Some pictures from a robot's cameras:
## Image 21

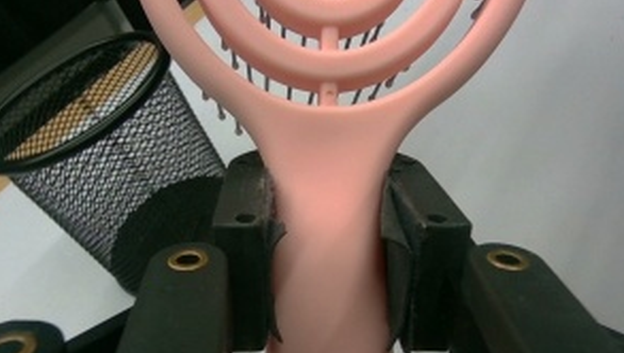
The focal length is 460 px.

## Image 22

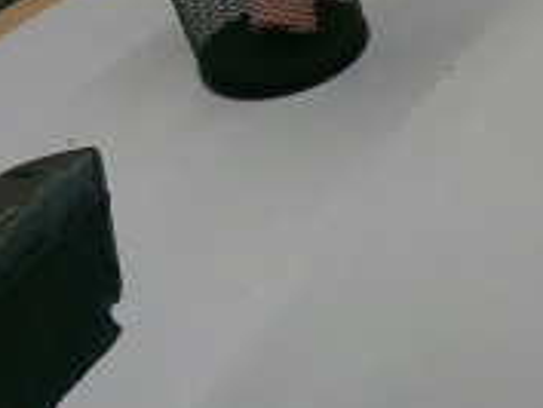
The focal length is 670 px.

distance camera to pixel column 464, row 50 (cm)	28.6
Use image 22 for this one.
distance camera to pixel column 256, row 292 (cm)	21.3
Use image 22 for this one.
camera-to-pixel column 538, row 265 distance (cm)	18.7
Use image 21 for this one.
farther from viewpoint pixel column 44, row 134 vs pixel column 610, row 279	pixel column 44, row 134
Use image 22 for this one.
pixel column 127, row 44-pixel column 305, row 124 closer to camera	pixel column 305, row 124
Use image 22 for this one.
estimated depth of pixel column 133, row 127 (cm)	31.3
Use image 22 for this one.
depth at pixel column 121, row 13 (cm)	41.7
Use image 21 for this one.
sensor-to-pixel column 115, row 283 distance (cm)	24.5
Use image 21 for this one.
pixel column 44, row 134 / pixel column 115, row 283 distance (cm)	8.7
